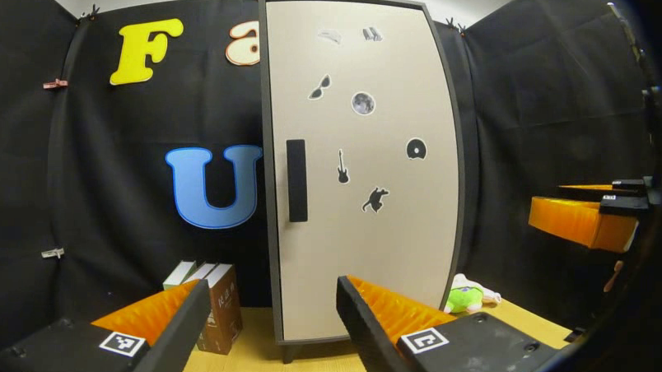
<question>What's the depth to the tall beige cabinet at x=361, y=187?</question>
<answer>45.5 cm</answer>
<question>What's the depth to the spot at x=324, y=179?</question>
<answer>44.3 cm</answer>
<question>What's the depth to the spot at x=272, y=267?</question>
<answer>45.1 cm</answer>
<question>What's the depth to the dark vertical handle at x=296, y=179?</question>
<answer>40.8 cm</answer>
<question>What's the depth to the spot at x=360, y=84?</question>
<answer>43.9 cm</answer>
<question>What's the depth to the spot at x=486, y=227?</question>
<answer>101.4 cm</answer>
